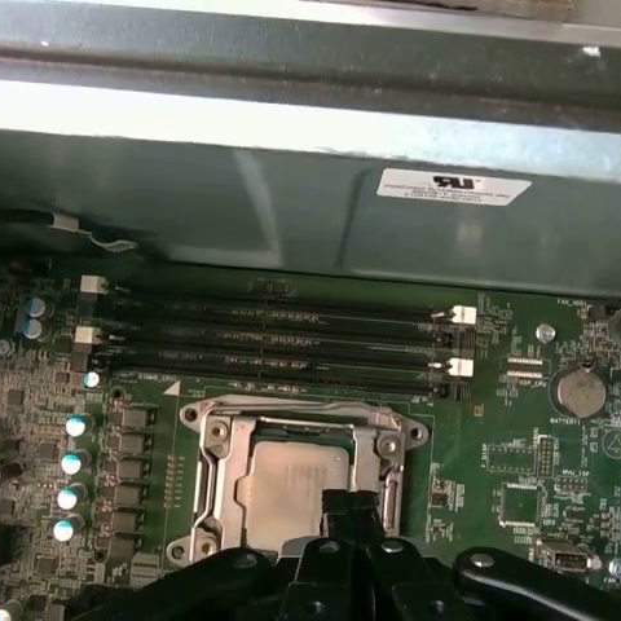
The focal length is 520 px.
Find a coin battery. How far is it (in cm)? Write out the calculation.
Location: (575, 390)
Edges: (549, 391), (607, 391)
Span in the image = 607 - 549 = 58 px
Physical span: about 2.3 cm
Distance from the camera = focal length * physical span / span in the image = 520 * 2.3 / 58 = 20.6 cm
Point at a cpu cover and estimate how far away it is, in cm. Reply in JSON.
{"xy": [217, 458], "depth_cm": 21.0}
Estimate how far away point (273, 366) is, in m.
0.215
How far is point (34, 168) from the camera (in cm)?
13.1
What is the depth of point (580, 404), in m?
0.210
